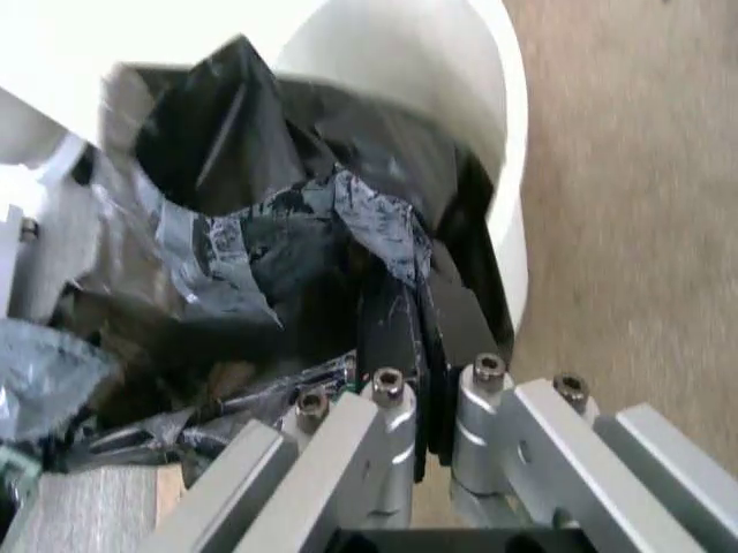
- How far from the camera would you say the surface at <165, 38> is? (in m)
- around 0.603 m
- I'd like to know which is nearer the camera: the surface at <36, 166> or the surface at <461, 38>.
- the surface at <461, 38>
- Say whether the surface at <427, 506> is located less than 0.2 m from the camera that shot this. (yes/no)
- no
